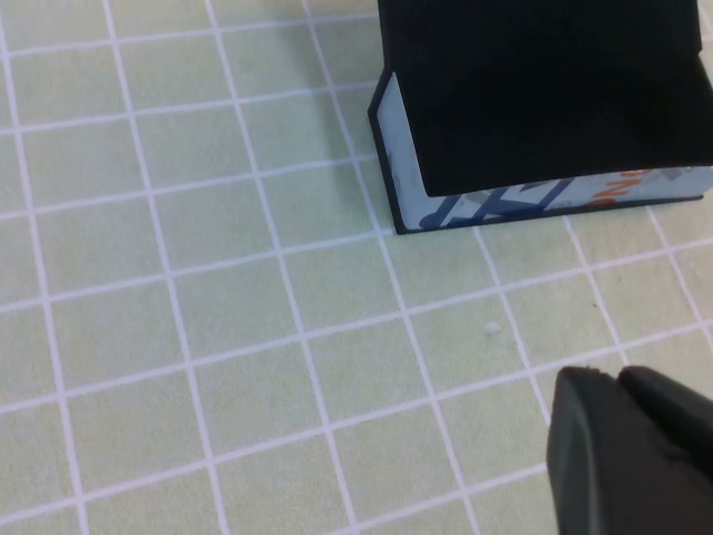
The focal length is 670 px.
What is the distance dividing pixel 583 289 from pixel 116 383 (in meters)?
0.21

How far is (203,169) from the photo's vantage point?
0.30 meters

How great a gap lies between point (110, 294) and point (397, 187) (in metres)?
0.13

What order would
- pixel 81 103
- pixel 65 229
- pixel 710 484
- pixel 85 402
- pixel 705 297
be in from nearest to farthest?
pixel 710 484 < pixel 85 402 < pixel 65 229 < pixel 81 103 < pixel 705 297

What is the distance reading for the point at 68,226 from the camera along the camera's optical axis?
28.4 centimetres

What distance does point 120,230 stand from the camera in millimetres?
288

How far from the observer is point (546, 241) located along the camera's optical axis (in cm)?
32.4

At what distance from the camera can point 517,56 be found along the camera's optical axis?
12.02 inches

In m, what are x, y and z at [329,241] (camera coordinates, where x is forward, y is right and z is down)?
(0.303, -0.011, -0.016)

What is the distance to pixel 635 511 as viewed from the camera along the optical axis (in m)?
0.07

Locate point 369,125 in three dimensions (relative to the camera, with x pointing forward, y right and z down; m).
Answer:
(0.330, 0.008, -0.075)

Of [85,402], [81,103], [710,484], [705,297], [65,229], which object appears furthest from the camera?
[705,297]

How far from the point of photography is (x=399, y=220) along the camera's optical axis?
31.1cm

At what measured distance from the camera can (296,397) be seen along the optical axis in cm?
27.6

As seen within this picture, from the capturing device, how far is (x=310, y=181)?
1.026 ft

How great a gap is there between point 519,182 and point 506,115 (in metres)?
0.03

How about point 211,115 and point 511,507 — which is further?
point 211,115

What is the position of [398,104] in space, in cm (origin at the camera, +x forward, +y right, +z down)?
(29.7, 2.0, -7.6)

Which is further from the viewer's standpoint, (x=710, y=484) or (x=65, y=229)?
(x=65, y=229)

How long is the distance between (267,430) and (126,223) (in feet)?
0.35

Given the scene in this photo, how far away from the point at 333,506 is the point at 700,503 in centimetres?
20.8

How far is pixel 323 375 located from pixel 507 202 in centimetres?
11.4

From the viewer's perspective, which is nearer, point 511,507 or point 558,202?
point 511,507
